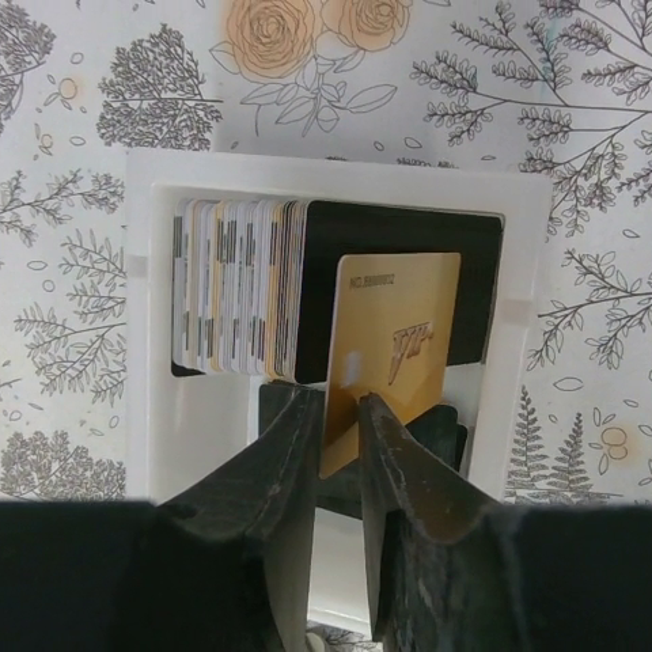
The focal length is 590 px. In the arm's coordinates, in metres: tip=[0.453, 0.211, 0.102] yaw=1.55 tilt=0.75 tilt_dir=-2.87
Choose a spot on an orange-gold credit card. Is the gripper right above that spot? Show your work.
Orange-gold credit card: pixel (397, 285)
Going straight down, the gripper lands at: (337, 404)
Error right in the image ~ 0.011 m
Error up in the image ~ 0.028 m
Image right, in the arm's axes = (cos(yaw), sin(yaw)) = (cos(1.55), sin(1.55)) = (0.021, 1.000)
Image up, in the arm's axes = (-sin(yaw), cos(yaw)) = (-1.000, 0.021)
Move = error right * image right + error up * image up = 0.011 * (0.021, 1.000) + 0.028 * (-1.000, 0.021) = (-0.028, 0.012) m
New position = tip + move = (0.453, 0.211) + (-0.028, 0.012) = (0.425, 0.223) m
Length of the move = sqrt((-0.028)**2 + 0.012**2) = 0.030 m
Lined up (within 0.02 m)? 0.030 >= 0.02, so no
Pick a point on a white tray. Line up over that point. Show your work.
White tray: pixel (189, 413)
Going straight down, the gripper lands at: (337, 404)
Error right in the image ~ -0.065 m
Error up in the image ~ -0.018 m
Image right, in the arm's axes = (cos(yaw), sin(yaw)) = (cos(1.55), sin(1.55)) = (0.021, 1.000)
Image up, in the arm's axes = (-sin(yaw), cos(yaw)) = (-1.000, 0.021)
Move = error right * image right + error up * image up = -0.065 * (0.021, 1.000) + (-0.018) * (-1.000, 0.021) = (0.017, -0.065) m
New position = tip + move = (0.453, 0.211) + (0.017, -0.065) = (0.470, 0.146) m
Length of the move = sqrt(0.017**2 + (-0.065)**2) = 0.067 m
Lined up already (within 0.02 m)? 0.067 >= 0.02, so no
